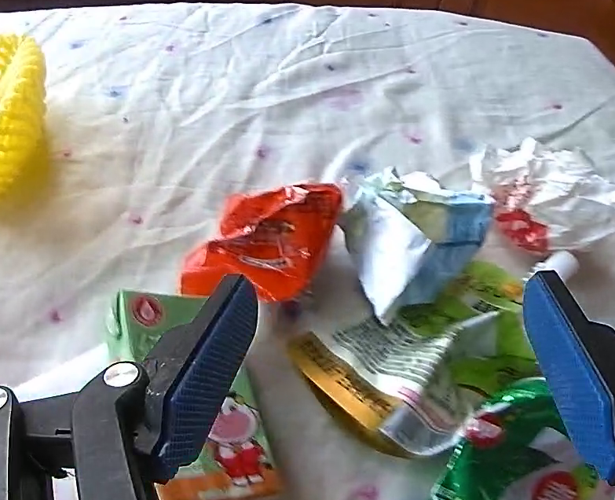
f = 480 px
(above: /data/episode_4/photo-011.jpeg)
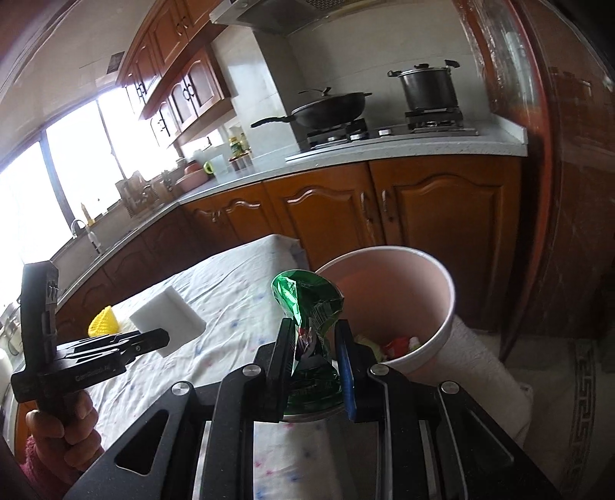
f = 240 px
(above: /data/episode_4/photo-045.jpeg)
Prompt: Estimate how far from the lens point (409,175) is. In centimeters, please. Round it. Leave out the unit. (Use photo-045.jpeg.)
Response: 59

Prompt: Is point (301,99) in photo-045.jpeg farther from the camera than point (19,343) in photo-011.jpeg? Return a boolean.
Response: True

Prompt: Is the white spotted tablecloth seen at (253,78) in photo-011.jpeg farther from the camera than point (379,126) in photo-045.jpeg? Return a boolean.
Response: False

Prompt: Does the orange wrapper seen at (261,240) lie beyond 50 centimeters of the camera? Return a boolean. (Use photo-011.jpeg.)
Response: False

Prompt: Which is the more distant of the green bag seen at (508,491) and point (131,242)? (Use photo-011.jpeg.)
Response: point (131,242)

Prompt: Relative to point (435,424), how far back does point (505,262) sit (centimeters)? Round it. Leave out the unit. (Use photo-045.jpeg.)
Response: 50

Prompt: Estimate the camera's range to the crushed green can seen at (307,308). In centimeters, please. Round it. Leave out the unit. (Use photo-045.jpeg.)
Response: 12

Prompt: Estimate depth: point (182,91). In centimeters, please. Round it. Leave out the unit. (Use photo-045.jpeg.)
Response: 111

